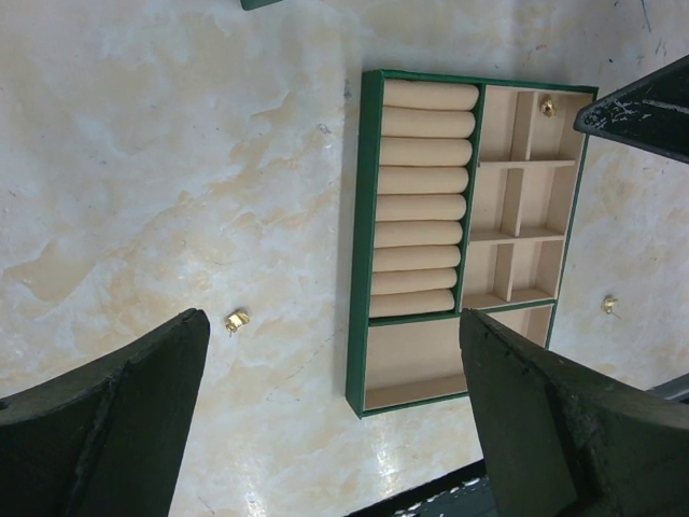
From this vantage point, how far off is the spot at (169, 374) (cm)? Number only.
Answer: 11.2
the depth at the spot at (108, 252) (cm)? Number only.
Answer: 24.5
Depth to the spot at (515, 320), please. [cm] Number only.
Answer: 36.2
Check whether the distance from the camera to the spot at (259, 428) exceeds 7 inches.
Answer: Yes.
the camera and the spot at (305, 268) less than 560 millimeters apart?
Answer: Yes.
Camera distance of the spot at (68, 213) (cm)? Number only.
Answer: 23.3
